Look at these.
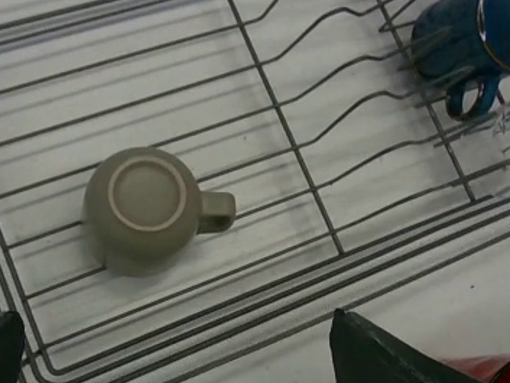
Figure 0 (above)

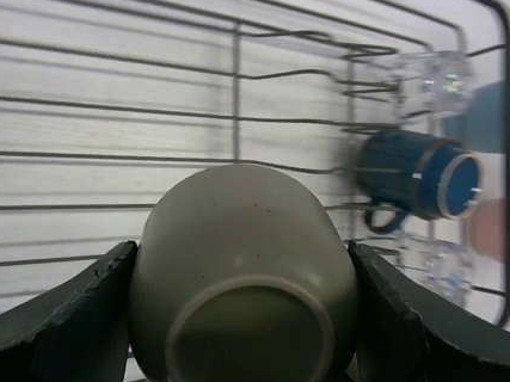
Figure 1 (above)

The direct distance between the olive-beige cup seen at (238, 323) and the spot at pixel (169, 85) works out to 0.25 meters.
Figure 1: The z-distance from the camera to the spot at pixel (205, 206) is 0.13 meters.
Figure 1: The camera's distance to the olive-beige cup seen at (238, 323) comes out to 0.11 meters.
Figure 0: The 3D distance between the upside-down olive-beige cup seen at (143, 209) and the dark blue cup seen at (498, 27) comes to 0.24 meters.
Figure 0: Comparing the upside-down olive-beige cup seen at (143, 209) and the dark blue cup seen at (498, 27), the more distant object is the dark blue cup.
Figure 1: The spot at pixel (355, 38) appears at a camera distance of 0.42 meters.
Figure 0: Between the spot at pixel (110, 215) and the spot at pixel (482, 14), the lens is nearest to the spot at pixel (110, 215).
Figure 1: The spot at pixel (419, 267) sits 0.34 meters from the camera.
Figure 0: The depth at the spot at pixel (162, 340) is 0.34 meters.
